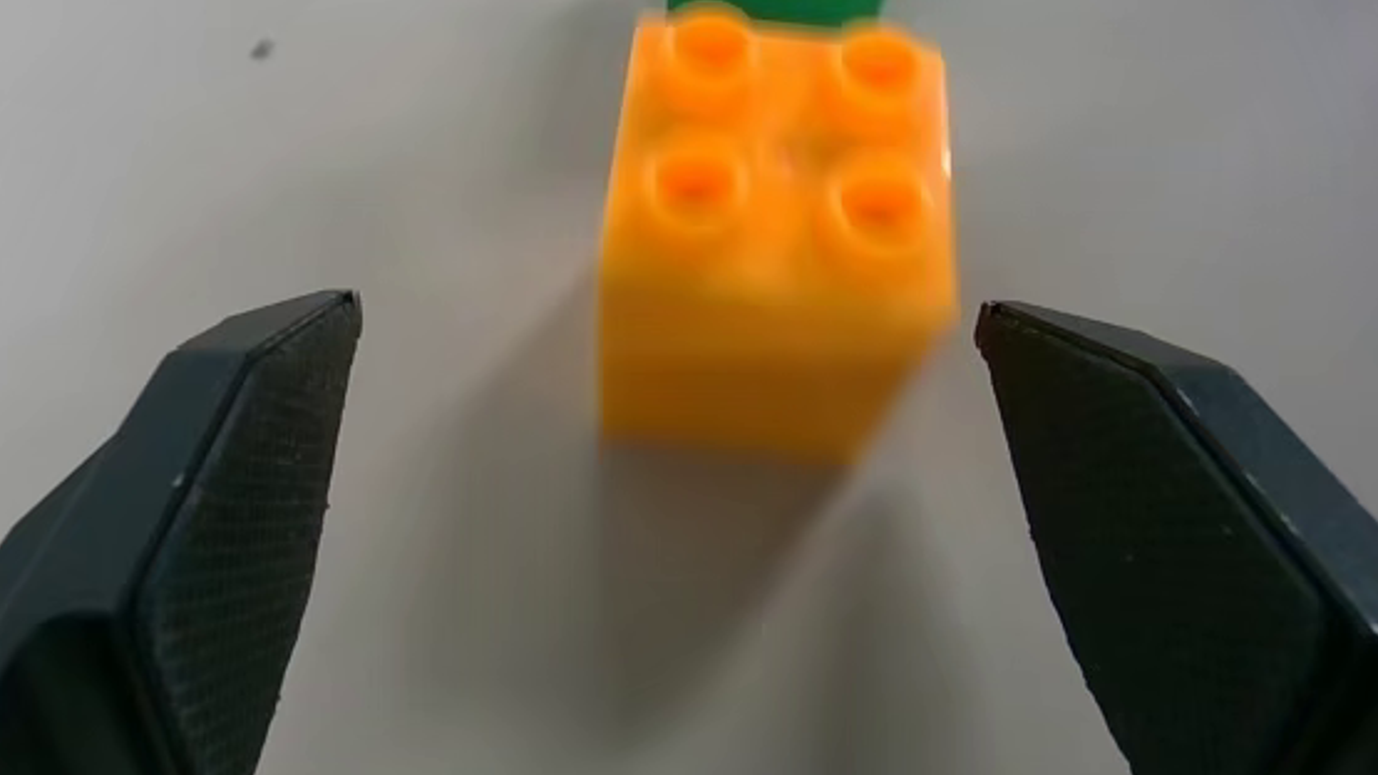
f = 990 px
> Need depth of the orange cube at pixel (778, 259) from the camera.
~9.2 centimeters
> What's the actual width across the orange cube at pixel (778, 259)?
~3.2 centimeters
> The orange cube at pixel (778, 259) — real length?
~4.7 centimeters
